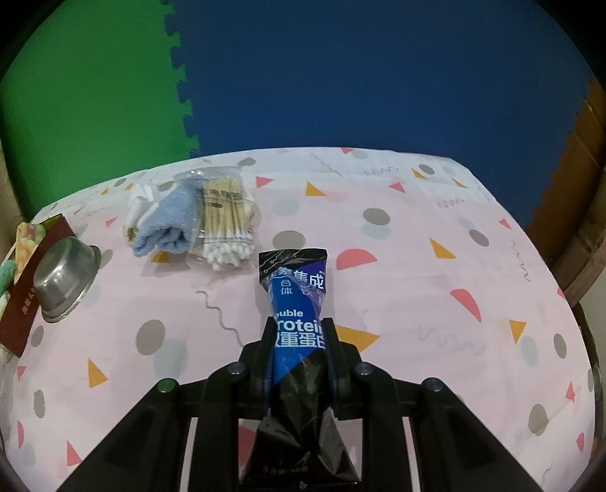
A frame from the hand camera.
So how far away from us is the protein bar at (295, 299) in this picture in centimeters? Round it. 12 cm
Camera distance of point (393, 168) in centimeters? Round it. 34 cm
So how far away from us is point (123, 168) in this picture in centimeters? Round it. 38 cm
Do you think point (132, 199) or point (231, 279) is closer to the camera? Point (231, 279)
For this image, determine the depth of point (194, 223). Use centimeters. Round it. 17 cm
